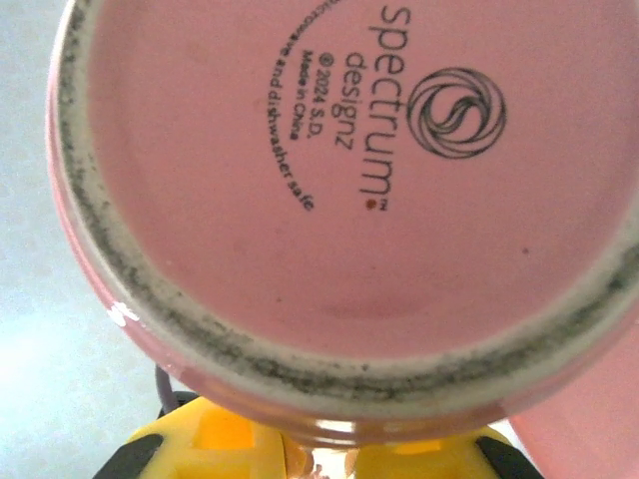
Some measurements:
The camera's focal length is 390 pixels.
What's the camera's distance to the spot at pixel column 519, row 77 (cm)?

6.3

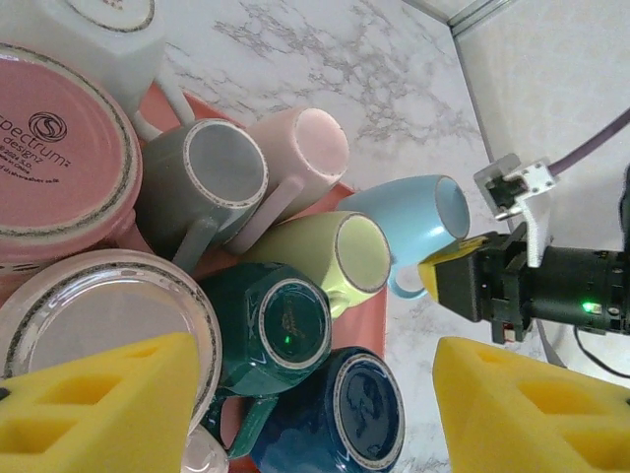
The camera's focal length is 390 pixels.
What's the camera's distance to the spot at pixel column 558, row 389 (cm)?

6.9

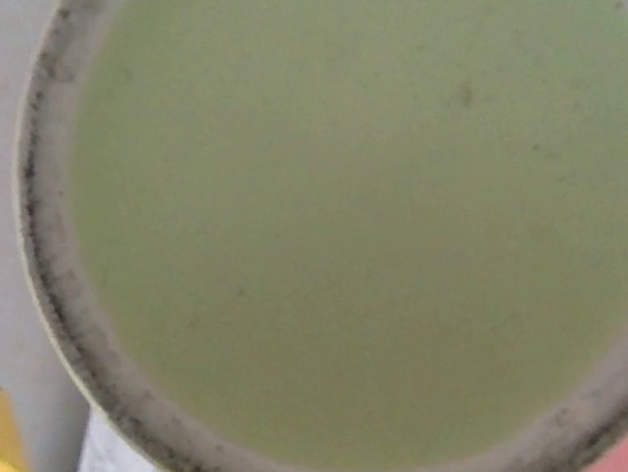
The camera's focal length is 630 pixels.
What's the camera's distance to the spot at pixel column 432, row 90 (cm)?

5.4

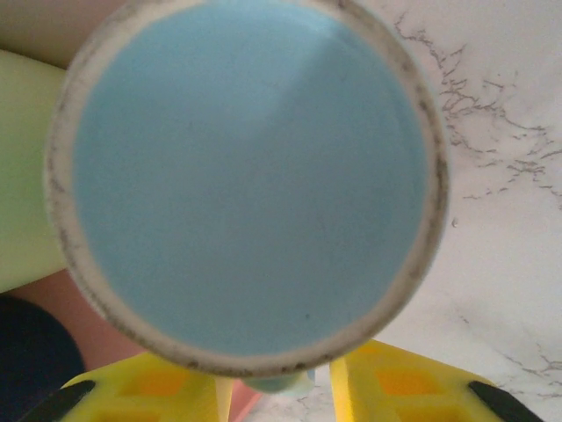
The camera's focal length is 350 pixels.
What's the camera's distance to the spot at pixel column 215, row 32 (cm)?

5.4

